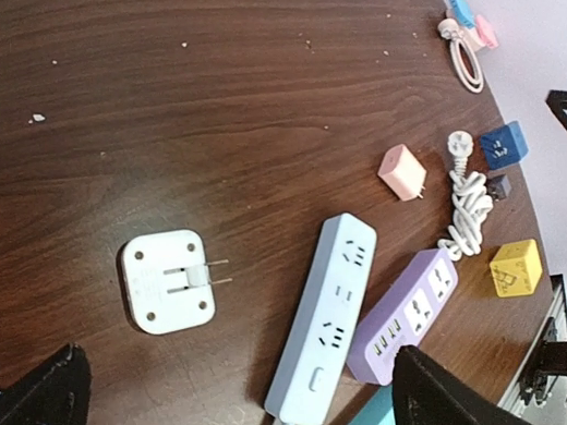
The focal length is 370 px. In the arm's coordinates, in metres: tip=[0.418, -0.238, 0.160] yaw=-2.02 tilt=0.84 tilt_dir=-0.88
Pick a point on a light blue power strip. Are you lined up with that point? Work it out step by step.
Light blue power strip: pixel (376, 412)
Where the gripper would land if lowered straight down: (145, 328)
Gap right in the picture ≈ 0.203 m
Gap up in the picture ≈ -0.089 m
Picture right, in the arm's axes = (cos(yaw), sin(yaw)) = (cos(-2.02), sin(-2.02)) = (-0.434, -0.901)
Picture up, in the arm's axes = (-sin(yaw), cos(yaw)) = (0.901, -0.434)
Move = gap right × picture right + gap up × picture up = 0.203 × (-0.434, -0.901) + (-0.089) × (0.901, -0.434) = (-0.168, -0.144) m
Target = tip + move = (0.418, -0.238) + (-0.168, -0.144) = (0.250, -0.382) m
Length of the move = √((-0.168)² + (-0.144)²) = 0.221 m
Lined up (within 0.02 m)? 0.221 ≥ 0.02, so no
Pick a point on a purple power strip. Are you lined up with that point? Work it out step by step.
Purple power strip: pixel (398, 322)
Where the gripper would land if lowered straight down: (145, 328)
Gap right in the picture ≈ 0.214 m
Gap up in the picture ≈ -0.004 m
Picture right, in the arm's axes = (cos(yaw), sin(yaw)) = (cos(-2.02), sin(-2.02)) = (-0.434, -0.901)
Picture up, in the arm's axes = (-sin(yaw), cos(yaw)) = (0.901, -0.434)
Move = gap right × picture right + gap up × picture up = 0.214 × (-0.434, -0.901) + (-0.004) × (0.901, -0.434) = (-0.096, -0.191) m
Target = tip + move = (0.418, -0.238) + (-0.096, -0.191) = (0.322, -0.429) m
Length of the move = √((-0.096)² + (-0.191)²) = 0.214 m
Lined up (within 0.02 m)? 0.214 ≥ 0.02, so no
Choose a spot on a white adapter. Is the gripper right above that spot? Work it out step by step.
White adapter: pixel (311, 365)
Where the gripper would land if lowered straight down: (145, 328)
Gap right in the picture ≈ 0.119 m
Gap up in the picture ≈ -0.029 m
Picture right, in the arm's axes = (cos(yaw), sin(yaw)) = (cos(-2.02), sin(-2.02)) = (-0.434, -0.901)
Picture up, in the arm's axes = (-sin(yaw), cos(yaw)) = (0.901, -0.434)
Move = gap right × picture right + gap up × picture up = 0.119 × (-0.434, -0.901) + (-0.029) × (0.901, -0.434) = (-0.078, -0.095) m
Target = tip + move = (0.418, -0.238) + (-0.078, -0.095) = (0.340, -0.333) m
Length of the move = √((-0.078)² + (-0.095)²) = 0.123 m
Lined up (within 0.02 m)? 0.123 ≥ 0.02, so no
